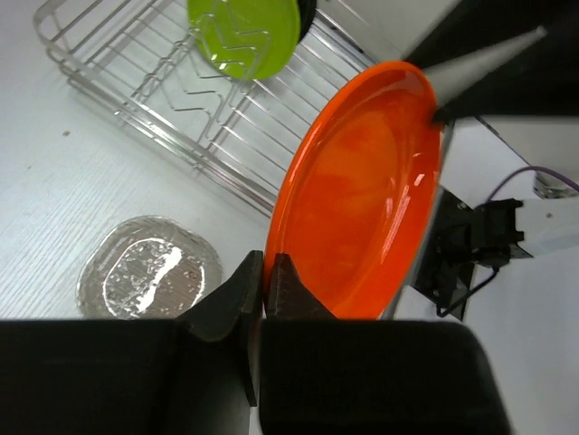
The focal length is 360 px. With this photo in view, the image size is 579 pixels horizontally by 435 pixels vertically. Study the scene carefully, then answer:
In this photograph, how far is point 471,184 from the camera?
669mm

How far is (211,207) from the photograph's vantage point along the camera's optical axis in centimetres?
45.9

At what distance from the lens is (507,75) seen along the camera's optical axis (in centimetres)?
13.9

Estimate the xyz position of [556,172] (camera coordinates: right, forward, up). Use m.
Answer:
(0.574, 0.735, 0.101)

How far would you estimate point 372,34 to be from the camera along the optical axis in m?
0.66

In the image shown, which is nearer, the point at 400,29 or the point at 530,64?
the point at 530,64

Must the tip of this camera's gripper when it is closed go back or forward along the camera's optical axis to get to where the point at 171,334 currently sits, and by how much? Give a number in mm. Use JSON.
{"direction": "back", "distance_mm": 109}

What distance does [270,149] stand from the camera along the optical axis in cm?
51.3

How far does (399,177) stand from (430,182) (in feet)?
0.07

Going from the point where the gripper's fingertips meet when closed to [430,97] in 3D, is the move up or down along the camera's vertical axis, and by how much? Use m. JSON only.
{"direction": "up", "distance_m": 0.081}

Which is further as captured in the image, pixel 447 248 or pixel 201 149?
pixel 447 248

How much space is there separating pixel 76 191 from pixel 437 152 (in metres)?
0.38

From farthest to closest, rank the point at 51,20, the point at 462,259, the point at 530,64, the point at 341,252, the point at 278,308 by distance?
1. the point at 462,259
2. the point at 51,20
3. the point at 341,252
4. the point at 530,64
5. the point at 278,308

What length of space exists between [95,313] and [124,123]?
22.8 cm

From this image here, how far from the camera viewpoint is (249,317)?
8.8 cm

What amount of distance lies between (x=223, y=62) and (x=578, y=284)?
2.706 feet

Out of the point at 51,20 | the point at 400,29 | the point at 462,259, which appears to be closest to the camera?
the point at 51,20

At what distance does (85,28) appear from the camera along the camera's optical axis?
0.45 metres

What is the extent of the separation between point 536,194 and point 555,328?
0.27 m

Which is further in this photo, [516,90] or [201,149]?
[201,149]

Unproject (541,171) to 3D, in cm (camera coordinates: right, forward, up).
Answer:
(55.5, 75.4, 10.5)

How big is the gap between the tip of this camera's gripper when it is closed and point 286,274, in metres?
0.04

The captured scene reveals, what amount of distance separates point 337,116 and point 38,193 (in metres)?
0.38

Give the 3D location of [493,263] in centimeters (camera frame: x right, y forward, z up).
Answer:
(30.0, 50.1, -6.0)

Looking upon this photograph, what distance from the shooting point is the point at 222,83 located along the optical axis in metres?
0.51

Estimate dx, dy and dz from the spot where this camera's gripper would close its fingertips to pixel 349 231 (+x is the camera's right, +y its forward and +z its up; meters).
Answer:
(0.043, 0.050, 0.011)

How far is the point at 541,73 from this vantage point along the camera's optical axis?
14.2 cm
